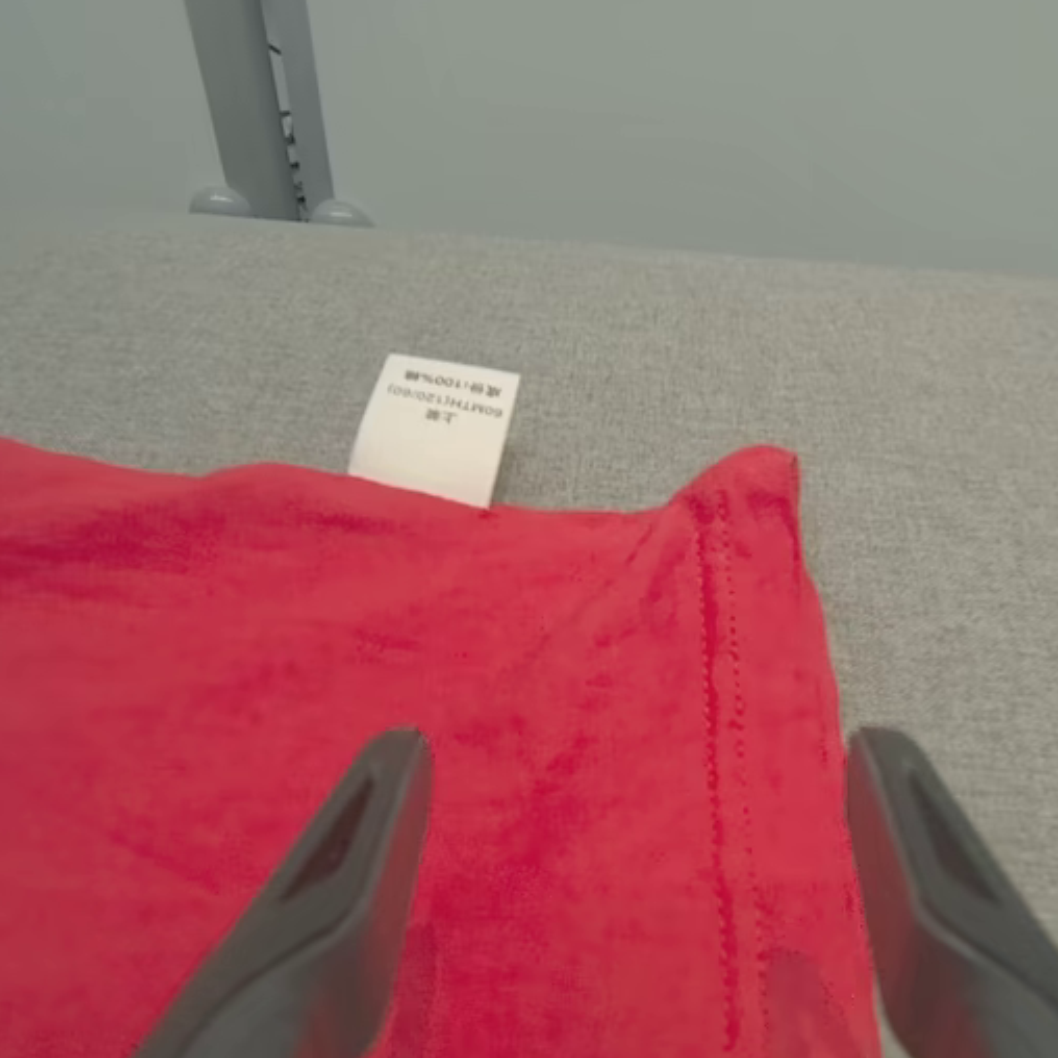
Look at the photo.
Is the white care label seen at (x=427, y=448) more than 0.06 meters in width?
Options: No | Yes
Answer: No
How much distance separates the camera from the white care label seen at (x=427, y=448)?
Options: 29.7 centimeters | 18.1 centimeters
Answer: 18.1 centimeters
